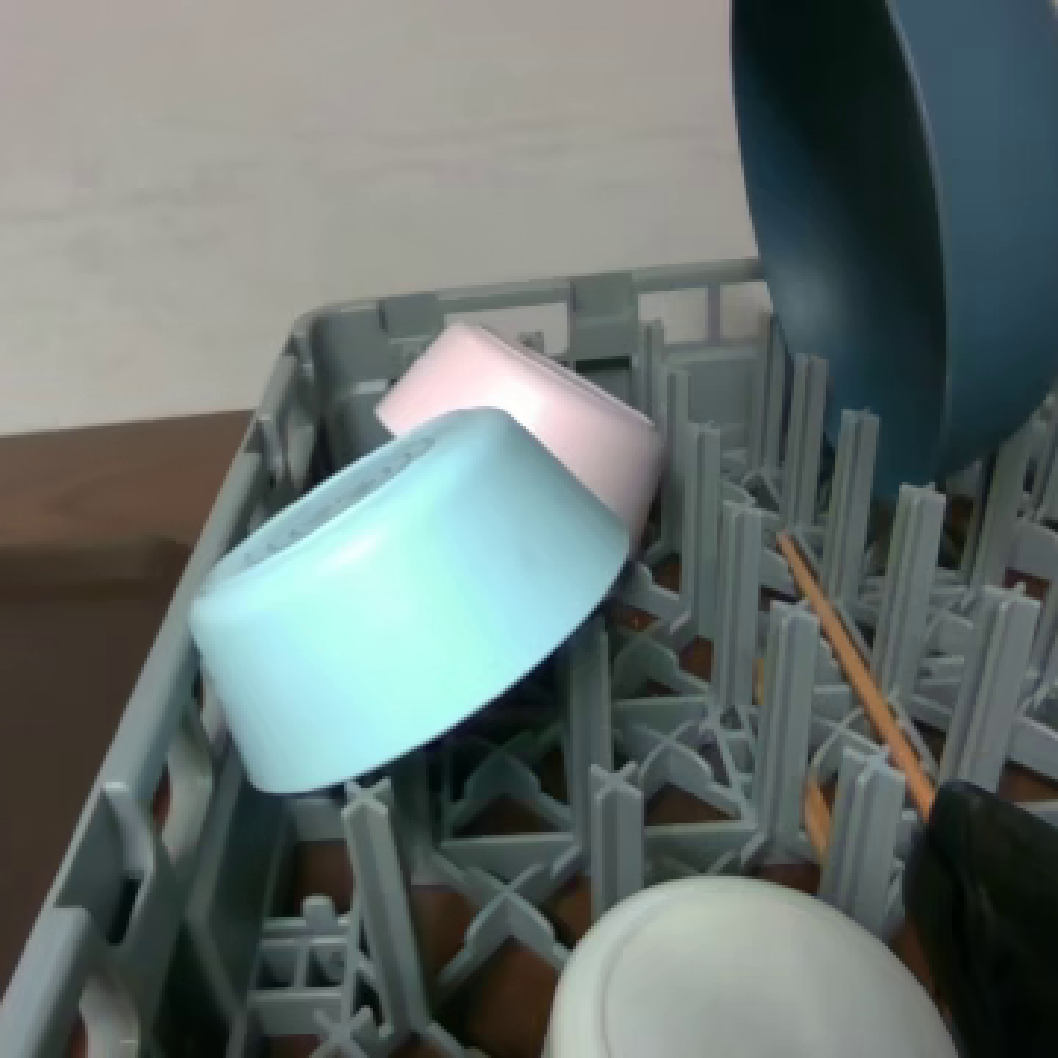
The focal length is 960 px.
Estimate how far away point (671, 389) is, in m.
0.426
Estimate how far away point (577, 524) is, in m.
0.225
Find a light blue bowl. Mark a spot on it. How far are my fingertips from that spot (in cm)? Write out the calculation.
Where the fingertips would meet: at (424, 874), depth ~ 9.5 cm
Light blue bowl: at (412, 586), depth ~ 20.6 cm
Forward = object depth - fingertip depth = 20.6 - 9.5 = 11.1 cm
Right of the fingertips ~ -0.3 cm
Down from the fingertips ~ -2.2 cm
Straight-line distance = sqrt(forward**2 + right**2 + down**2) = sqrt(11.1**2 + (-0.3)**2 + (-2.2)**2) = 11.3 cm
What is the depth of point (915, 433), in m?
0.330
